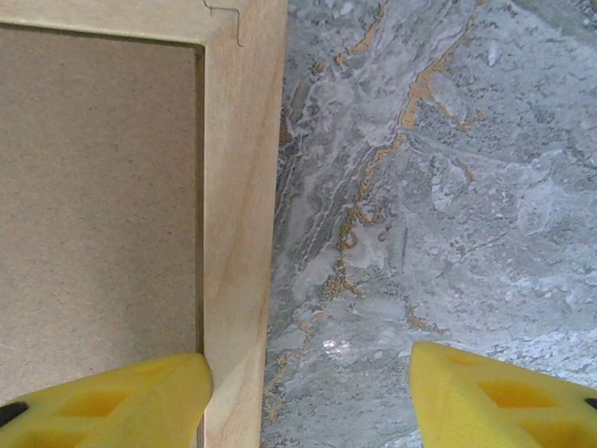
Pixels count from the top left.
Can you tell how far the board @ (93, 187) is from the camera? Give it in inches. ~3 inches
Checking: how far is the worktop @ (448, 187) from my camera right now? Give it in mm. ~99 millimeters
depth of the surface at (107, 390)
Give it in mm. ~71 millimeters
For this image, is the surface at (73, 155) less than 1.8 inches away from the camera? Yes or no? no
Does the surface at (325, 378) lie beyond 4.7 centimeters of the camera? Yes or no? yes
